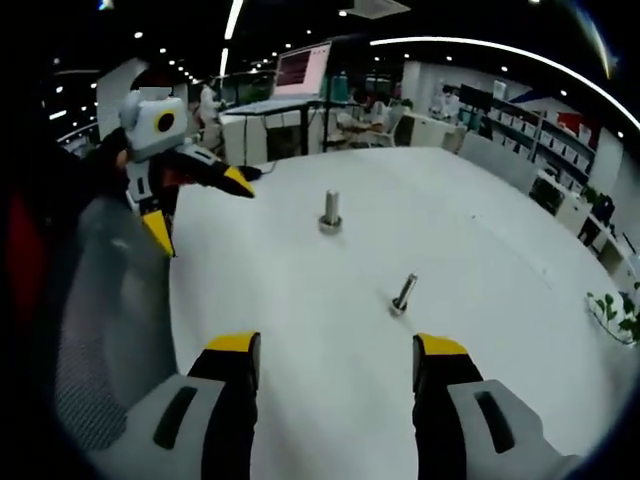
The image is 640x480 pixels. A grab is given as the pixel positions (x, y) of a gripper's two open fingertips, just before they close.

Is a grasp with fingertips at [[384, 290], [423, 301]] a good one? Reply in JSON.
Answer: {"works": true}

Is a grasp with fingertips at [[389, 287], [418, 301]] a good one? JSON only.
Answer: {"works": true}

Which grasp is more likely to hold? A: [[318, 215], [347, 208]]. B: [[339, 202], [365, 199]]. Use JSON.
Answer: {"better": "A", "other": "misses"}

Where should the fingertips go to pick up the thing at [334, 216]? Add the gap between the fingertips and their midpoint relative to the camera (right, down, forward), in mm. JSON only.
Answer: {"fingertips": [[321, 208], [341, 213]], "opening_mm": 32, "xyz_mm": [5, -51, 314]}

